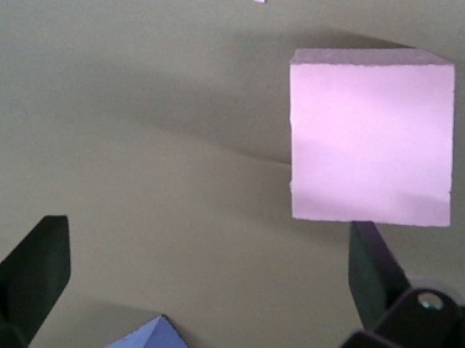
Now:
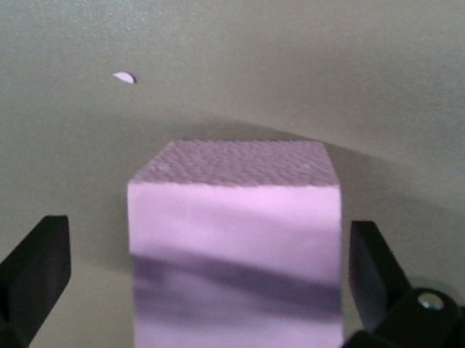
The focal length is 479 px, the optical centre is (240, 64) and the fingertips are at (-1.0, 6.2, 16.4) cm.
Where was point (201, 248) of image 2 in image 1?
[345, 113]
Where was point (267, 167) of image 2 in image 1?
[389, 58]
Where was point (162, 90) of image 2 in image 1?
[290, 8]
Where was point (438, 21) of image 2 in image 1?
out of view
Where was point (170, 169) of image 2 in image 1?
[313, 59]
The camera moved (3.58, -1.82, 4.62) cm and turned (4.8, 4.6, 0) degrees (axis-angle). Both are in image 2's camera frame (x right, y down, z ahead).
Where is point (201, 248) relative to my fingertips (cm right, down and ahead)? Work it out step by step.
Match in image 1: (345, 113)
Lens distortion: small
Without the rotation = (345, 113) rotated by (-4.8, -4.6, 0) degrees = (306, 153)
Disparity in x = 306 - 201 = 105 px
Pixels from centre = 306 - 240 = 66 px
Depth = (focal length * move right - pixels from centre * move ahead) / disparity = (479 * 3.58 - 66 * 4.62) / 105 = (1714.82 - 304.92) / 105 = 1409.9 / 105 = 13.4 cm
Right of the camera = (x - centre x) * depth / focal length = (201 - 240) * 13.4 / 479 = -1.1 cm
Down from the camera = (y - centre y) * depth / focal length = (248 - 64) * 13.4 / 479 = 5.1 cm
Offset = (right, down, depth) - fingertips = (-1.1, 5.1, 13.4) - (-1.0, 6.2, 16.4) = (-0.1, -1.1, -3.0) cm
Between the fingers? maybe
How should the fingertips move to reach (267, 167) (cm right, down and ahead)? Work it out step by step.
Match in image 1: (389, 58)
Lens distortion: small
Without the rotation = (389, 58) rotated by (-4.8, -4.6, 0) degrees = (348, 98)
Disparity in x = 348 - 267 = 81 px
Pixels from centre = 348 - 240 = 108 px
Depth = (focal length * move right - pixels from centre * move ahead) / disparity = (479 * 3.58 - 108 * 4.62) / 81 = (1714.82 - 498.96) / 81 = 1215.86 / 81 = 15.0 cm
Right of the camera = (x - centre x) * depth / focal length = (267 - 240) * 15.0 / 479 = 0.8 cm
Down from the camera = (y - centre y) * depth / focal length = (167 - 64) * 15.0 / 479 = 3.2 cm
Offset = (right, down, depth) - fingertips = (0.8, 3.2, 15.0) - (-1.0, 6.2, 16.4) = (1.8, -3.0, -1.4) cm
Between the fingers? no
